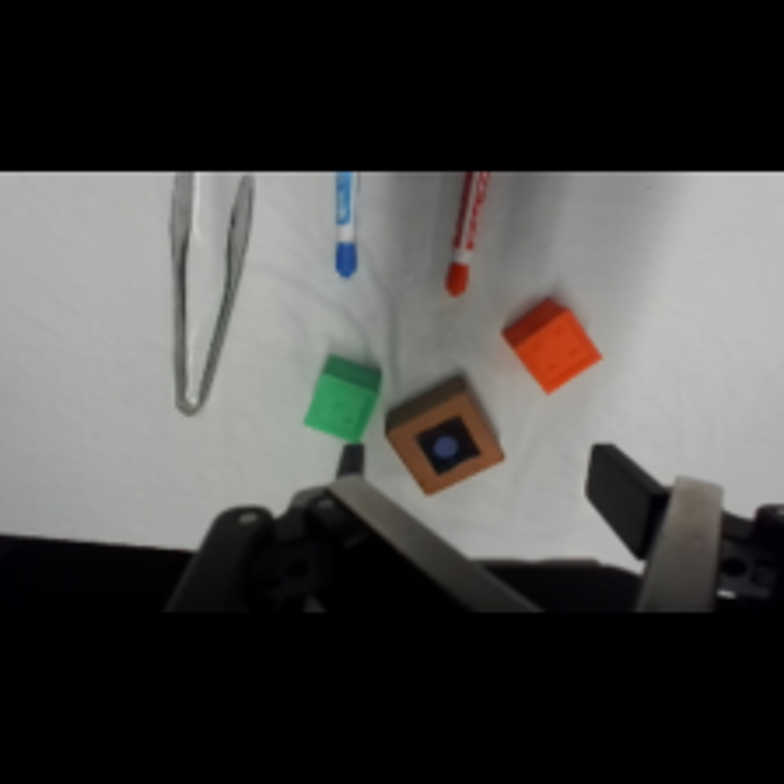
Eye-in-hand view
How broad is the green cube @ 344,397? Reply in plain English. To grasp the green cube @ 344,397, the gripper must open about 2.2in.
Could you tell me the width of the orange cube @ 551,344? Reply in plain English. The real-world width of the orange cube @ 551,344 is close to 2.2in.
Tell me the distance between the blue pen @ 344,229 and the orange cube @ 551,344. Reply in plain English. The 3D distance between the blue pen @ 344,229 and the orange cube @ 551,344 comes to 8.1in.
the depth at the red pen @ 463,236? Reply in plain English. The camera is separated from the red pen @ 463,236 by 14.3in.
